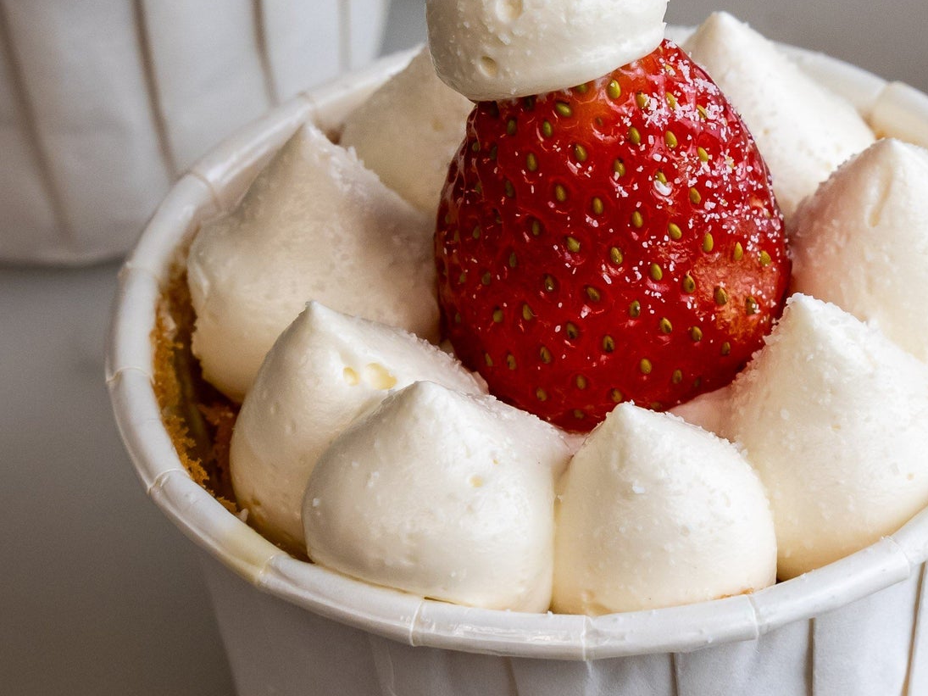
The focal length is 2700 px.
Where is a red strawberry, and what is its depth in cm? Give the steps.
Pixel: (611, 244)
Edge pixels: (494, 391), (725, 101)
Size in pixels = √((725 - 494)² + (391 - 101)²) = 371 px
Physical size ≈ 2.7 cm
Distance from the camera = focal length · physical size / size in pixels = 2700 · 2.7 / 371 = 19.6 cm
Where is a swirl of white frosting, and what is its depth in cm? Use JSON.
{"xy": [921, 267], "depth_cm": 19.9}
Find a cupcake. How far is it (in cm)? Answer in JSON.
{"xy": [593, 445], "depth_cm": 18.9}
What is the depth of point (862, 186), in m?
0.199
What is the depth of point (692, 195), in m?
0.191
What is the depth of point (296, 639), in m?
0.198
